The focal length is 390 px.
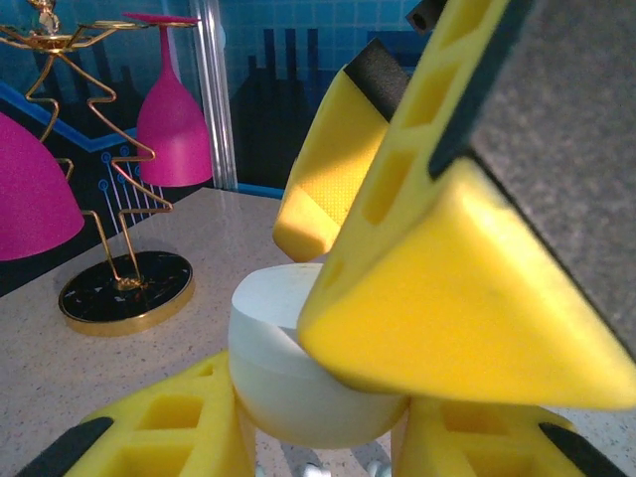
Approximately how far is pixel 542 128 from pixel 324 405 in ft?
0.168

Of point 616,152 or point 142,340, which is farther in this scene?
point 142,340

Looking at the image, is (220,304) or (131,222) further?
(131,222)

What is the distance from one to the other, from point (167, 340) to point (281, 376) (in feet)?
1.311

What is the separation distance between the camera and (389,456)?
302 millimetres

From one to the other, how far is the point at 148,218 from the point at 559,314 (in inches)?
29.07

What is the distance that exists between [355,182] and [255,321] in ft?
0.256

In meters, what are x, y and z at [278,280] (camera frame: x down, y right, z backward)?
(0.010, -0.009, -0.087)

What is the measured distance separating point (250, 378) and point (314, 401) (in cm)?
1.2

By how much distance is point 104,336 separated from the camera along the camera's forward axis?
422mm

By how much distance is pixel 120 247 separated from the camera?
601 mm

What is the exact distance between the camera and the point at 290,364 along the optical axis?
0.206ft

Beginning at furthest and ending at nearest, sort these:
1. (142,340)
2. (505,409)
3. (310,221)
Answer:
(142,340)
(310,221)
(505,409)

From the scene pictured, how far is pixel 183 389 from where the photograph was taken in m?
0.071

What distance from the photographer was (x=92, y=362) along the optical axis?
15.40 inches

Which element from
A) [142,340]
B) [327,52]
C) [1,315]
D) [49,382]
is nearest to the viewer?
[49,382]

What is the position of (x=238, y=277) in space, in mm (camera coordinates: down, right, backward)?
(54, -108, -525)

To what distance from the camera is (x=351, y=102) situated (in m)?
0.130

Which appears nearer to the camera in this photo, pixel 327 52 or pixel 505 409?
pixel 505 409

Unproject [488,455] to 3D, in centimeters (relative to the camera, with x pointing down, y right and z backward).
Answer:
(3.1, 2.4, -5.4)

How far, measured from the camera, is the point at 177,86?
1.347 feet

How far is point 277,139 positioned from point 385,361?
77.3 centimetres

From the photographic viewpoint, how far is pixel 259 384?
0.214 feet
